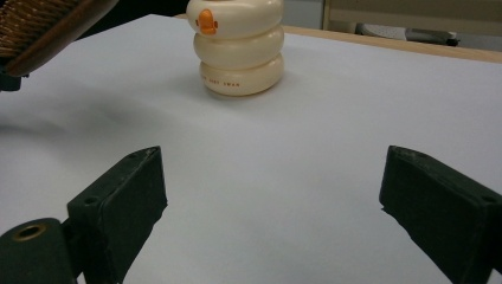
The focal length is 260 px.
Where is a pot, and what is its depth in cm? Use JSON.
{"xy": [238, 47], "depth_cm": 25.4}
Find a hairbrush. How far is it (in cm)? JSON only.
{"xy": [42, 27], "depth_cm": 19.5}
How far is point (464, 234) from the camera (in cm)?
6.7
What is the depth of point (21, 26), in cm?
20.0
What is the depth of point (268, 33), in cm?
26.1
